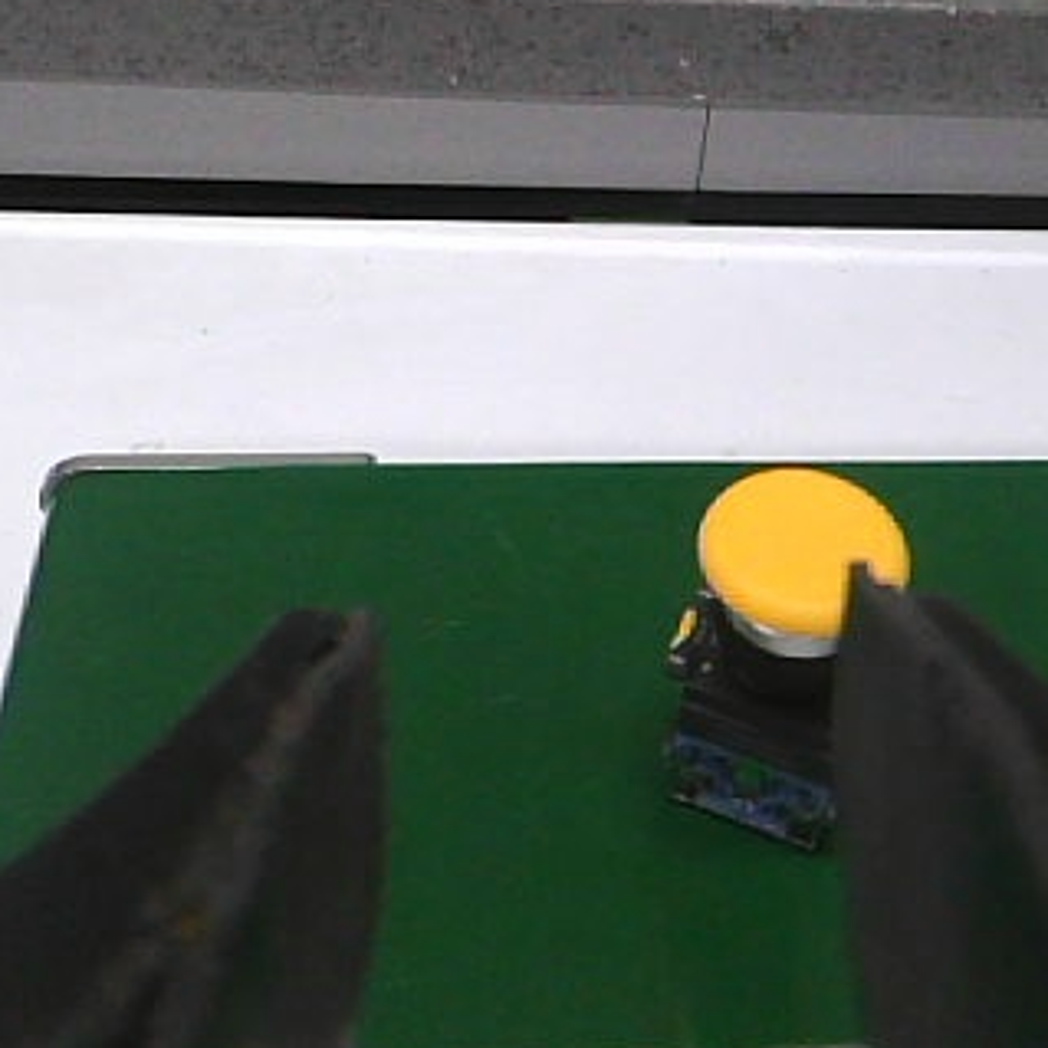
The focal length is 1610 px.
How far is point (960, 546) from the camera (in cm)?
39.5
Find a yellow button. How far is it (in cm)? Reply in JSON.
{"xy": [793, 602], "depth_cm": 28.1}
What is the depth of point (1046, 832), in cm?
8.5
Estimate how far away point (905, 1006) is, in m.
0.104
